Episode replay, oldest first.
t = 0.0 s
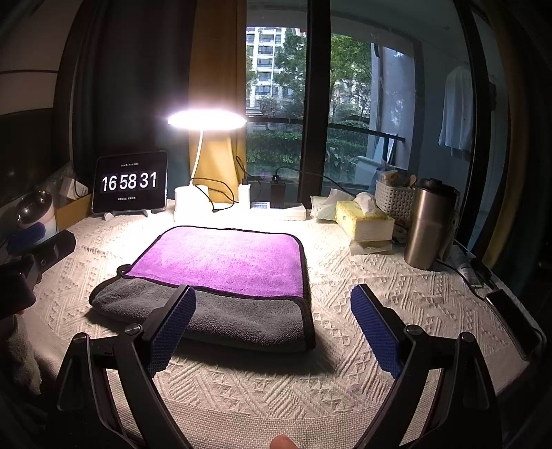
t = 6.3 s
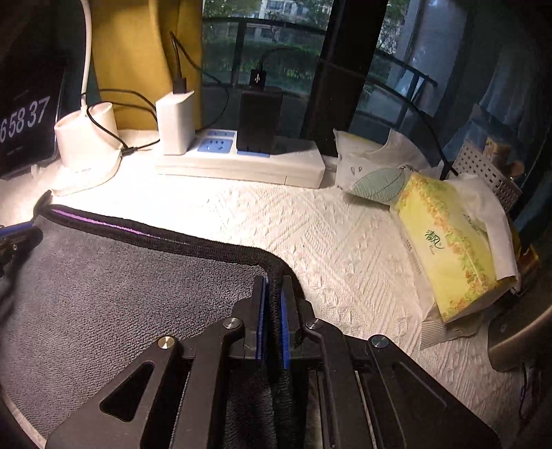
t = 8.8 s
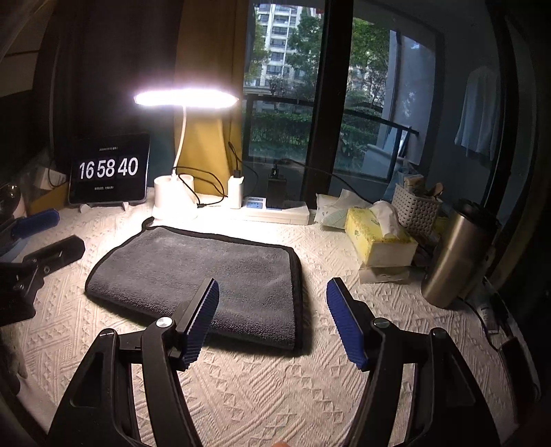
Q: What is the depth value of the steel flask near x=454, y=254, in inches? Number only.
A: 8.5
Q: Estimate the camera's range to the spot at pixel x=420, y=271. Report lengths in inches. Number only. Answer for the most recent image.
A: 12.9
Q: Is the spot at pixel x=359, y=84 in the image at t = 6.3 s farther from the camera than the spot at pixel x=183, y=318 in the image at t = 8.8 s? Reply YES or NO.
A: YES
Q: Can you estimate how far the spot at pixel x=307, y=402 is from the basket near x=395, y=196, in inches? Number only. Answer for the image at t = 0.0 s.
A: 19.5
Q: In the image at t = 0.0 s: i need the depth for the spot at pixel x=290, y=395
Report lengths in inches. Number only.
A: 5.9
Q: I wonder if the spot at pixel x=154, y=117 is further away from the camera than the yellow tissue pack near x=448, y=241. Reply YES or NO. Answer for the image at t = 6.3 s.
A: YES
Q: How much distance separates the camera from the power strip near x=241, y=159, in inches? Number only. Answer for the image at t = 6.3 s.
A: 7.9
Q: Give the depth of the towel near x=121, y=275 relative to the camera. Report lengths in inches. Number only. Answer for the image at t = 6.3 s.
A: 4.4
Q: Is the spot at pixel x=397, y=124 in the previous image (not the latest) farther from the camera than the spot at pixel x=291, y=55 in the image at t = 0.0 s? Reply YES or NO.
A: YES
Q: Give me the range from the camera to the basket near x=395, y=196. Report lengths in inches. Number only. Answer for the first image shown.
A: 18.7
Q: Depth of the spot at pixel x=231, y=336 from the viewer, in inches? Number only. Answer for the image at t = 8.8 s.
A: 7.9
